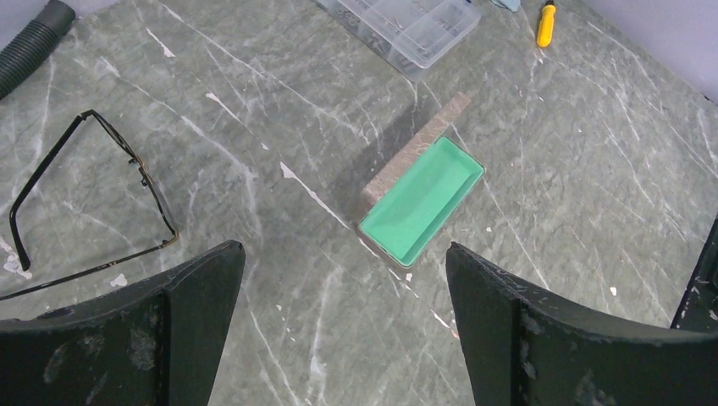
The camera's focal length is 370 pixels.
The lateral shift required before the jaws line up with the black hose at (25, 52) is 31.8 cm left.
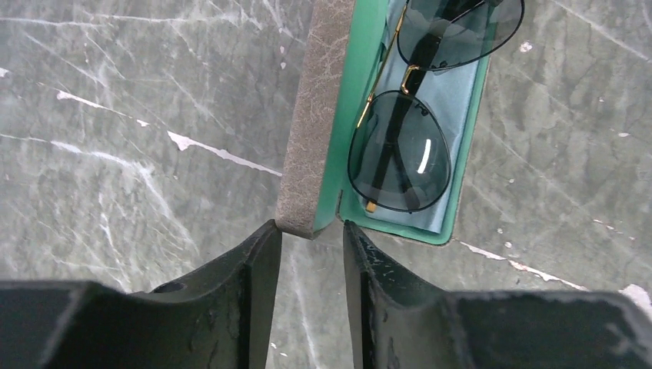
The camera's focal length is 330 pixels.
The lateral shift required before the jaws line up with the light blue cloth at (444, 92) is 7.3 cm right.
